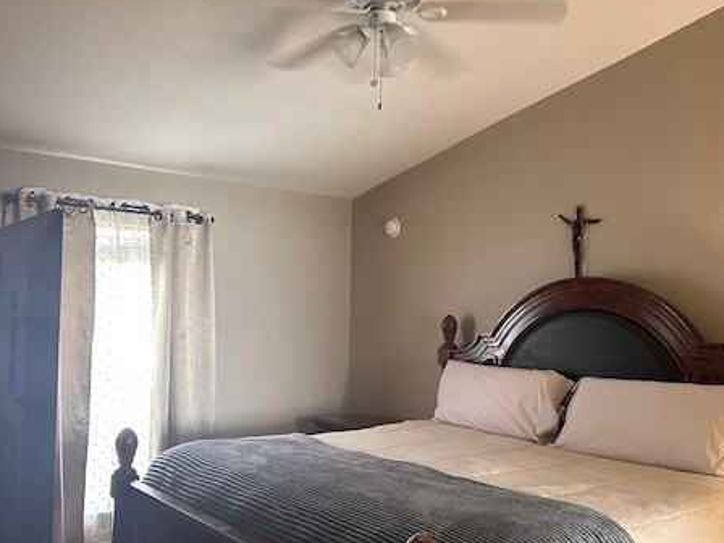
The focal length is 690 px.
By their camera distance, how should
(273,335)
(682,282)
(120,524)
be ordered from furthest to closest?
1. (273,335)
2. (682,282)
3. (120,524)

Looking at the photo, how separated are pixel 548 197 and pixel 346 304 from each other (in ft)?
5.93

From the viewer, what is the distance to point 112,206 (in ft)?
12.9

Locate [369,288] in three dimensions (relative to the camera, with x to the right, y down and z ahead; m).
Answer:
(0.05, 0.13, 5.05)

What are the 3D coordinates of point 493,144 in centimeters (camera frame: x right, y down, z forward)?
(79, -76, 427)

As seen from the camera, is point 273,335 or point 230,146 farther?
point 273,335

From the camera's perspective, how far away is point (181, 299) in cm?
417

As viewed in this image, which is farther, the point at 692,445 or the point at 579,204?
the point at 579,204

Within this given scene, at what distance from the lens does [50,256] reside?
838mm

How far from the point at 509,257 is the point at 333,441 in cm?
158

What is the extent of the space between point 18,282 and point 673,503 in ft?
7.24

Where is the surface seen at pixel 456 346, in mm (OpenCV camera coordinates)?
(584, 469, 4314)

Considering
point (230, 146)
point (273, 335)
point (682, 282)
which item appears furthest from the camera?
point (273, 335)

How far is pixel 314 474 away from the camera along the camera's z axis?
251cm

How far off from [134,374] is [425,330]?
1.87 meters

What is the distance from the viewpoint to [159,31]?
2789 mm

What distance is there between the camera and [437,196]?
181 inches

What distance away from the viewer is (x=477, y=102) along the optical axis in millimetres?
3908

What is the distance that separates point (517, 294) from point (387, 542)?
244cm

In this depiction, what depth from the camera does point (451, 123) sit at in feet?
13.6

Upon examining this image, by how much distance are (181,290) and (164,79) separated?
1.42 m

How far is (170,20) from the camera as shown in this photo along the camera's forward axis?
2727 millimetres
